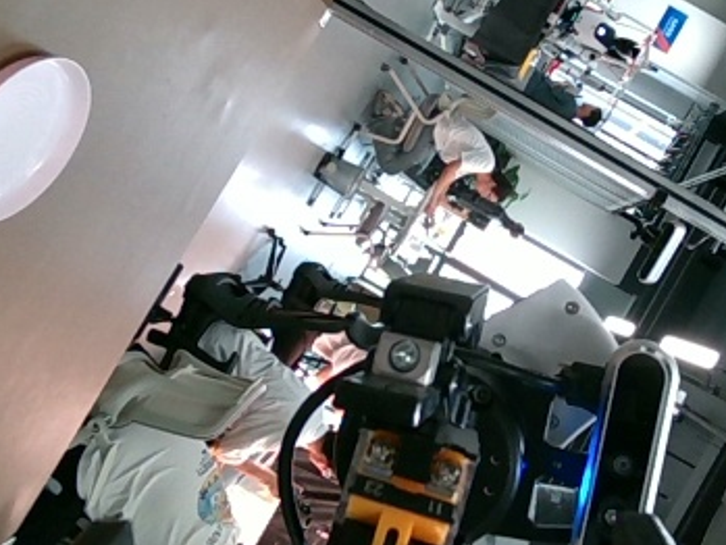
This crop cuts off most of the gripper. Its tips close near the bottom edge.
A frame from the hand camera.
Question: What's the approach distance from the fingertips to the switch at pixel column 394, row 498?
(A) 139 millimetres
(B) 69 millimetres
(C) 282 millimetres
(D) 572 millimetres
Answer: A

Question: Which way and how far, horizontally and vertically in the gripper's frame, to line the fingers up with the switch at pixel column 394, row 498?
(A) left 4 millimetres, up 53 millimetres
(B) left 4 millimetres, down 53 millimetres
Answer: B

